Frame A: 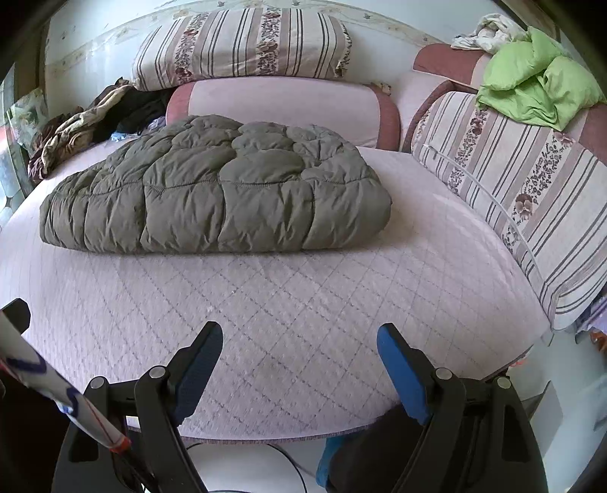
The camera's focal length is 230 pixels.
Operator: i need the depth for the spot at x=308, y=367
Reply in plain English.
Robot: The range from the camera to the spot at x=308, y=367 is 19.6 cm.
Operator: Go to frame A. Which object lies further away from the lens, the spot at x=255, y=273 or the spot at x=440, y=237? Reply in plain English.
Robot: In terms of distance to the camera, between the spot at x=255, y=273 and the spot at x=440, y=237 the larger belongs to the spot at x=440, y=237.
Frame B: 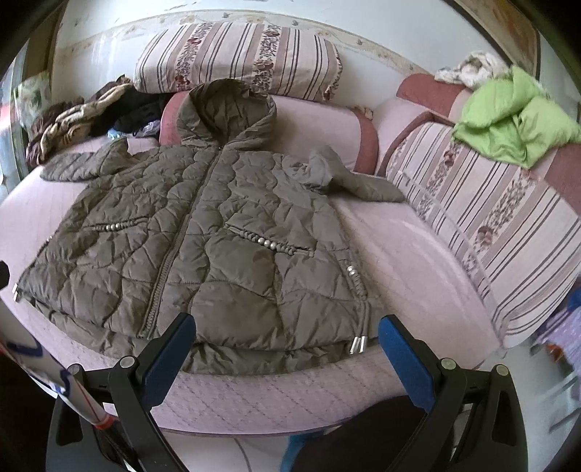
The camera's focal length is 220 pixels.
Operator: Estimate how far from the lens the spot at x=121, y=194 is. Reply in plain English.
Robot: Measured from the camera, the spot at x=121, y=194 is 31.8 cm away.
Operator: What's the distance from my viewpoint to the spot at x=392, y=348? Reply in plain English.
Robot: The distance from the camera to the spot at x=392, y=348 comes out to 8.9 cm.
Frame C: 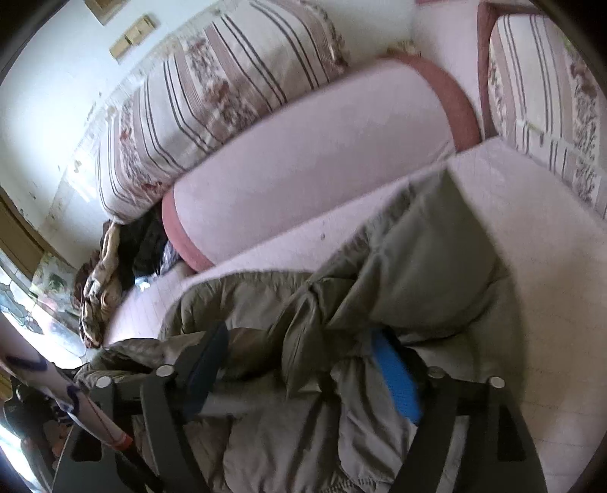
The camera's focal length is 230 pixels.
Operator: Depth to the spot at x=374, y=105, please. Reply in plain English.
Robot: The distance between the lens and the spot at x=374, y=105 is 35.0 cm.
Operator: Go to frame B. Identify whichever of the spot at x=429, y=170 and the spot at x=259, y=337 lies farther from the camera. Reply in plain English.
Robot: When the spot at x=429, y=170 and the spot at x=259, y=337 are compared by camera distance, the farther is the spot at x=429, y=170.
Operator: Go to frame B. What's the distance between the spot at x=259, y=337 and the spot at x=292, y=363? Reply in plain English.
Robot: Measured point to point, the spot at x=259, y=337 and the spot at x=292, y=363 are 4.6 cm apart.
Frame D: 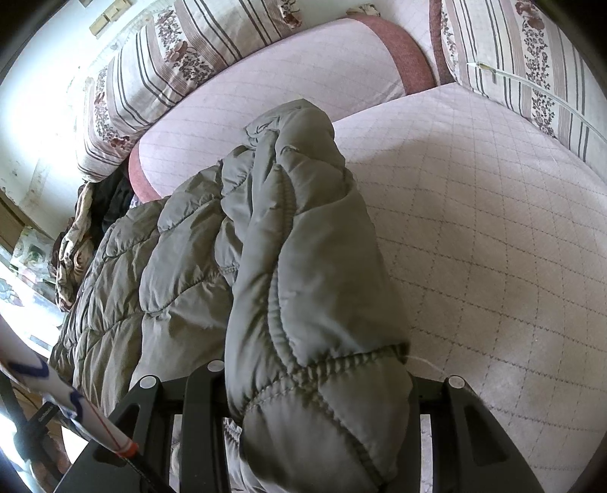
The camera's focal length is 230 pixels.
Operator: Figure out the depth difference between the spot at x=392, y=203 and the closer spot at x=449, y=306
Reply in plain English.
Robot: The spot at x=392, y=203 sits deeper in the scene than the spot at x=449, y=306, by 7.7 cm.
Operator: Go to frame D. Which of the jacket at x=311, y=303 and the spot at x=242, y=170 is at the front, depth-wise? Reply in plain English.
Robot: Comparing how far the jacket at x=311, y=303 and the spot at x=242, y=170 are from the camera, the nearer is the jacket at x=311, y=303.
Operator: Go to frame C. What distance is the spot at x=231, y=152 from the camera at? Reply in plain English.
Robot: The spot at x=231, y=152 appears at a camera distance of 43.4 cm.
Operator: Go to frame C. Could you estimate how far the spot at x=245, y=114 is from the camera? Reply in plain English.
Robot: The scene depth at the spot at x=245, y=114 is 39.7 cm.
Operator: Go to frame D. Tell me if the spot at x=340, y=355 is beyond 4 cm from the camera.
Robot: yes
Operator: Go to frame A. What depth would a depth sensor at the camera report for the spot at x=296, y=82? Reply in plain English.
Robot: The range from the camera to the spot at x=296, y=82 is 58.5 cm.
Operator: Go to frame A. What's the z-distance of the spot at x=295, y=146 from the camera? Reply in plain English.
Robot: The spot at x=295, y=146 is at a depth of 32.7 cm.
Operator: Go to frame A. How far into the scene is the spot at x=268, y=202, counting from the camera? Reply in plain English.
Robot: The spot at x=268, y=202 is at a depth of 23.2 cm.
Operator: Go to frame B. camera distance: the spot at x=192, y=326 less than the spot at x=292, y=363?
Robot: yes
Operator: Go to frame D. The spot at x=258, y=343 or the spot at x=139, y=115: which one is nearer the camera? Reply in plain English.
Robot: Of the spot at x=139, y=115 and the spot at x=258, y=343, the one nearer the lens is the spot at x=258, y=343.
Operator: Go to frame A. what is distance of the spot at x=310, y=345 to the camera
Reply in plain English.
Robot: Looking through the camera, the spot at x=310, y=345 is about 21.0 cm away.
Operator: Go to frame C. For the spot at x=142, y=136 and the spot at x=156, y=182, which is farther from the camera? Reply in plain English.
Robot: Between the spot at x=142, y=136 and the spot at x=156, y=182, the greater distance from the camera belongs to the spot at x=156, y=182.
